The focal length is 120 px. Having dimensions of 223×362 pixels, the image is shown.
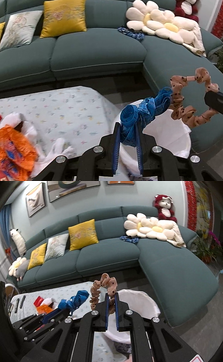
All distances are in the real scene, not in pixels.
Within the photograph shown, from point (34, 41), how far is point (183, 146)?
1.191 meters

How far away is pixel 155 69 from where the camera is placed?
0.775 meters

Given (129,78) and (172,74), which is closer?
(172,74)

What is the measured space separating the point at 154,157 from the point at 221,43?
159.7 centimetres

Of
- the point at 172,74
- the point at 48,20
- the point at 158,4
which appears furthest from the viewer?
the point at 158,4

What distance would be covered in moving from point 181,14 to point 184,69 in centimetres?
105.6

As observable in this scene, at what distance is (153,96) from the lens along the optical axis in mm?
1079

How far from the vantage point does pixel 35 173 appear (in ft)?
0.757

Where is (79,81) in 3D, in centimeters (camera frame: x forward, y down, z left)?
(113.1, -8.1, 29.9)

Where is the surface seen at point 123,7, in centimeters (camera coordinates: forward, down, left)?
(112.8, -89.8, -9.6)

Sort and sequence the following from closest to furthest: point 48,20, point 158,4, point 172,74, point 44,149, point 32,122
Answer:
point 44,149 → point 32,122 → point 172,74 → point 48,20 → point 158,4

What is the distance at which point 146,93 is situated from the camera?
3.650ft

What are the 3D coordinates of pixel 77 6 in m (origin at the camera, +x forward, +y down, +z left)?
(0.908, -0.759, 0.338)

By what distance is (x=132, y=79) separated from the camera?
4.015ft

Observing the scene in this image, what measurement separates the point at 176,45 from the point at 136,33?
378 mm

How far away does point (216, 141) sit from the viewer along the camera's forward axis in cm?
43.5

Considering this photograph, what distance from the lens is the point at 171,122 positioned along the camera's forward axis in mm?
409

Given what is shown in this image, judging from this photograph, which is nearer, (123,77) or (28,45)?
(28,45)

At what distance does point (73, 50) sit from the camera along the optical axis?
0.788 metres

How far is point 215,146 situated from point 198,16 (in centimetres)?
164.6

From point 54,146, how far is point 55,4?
117.2 centimetres

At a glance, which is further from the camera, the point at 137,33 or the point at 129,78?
the point at 129,78

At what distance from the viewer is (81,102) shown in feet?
1.427
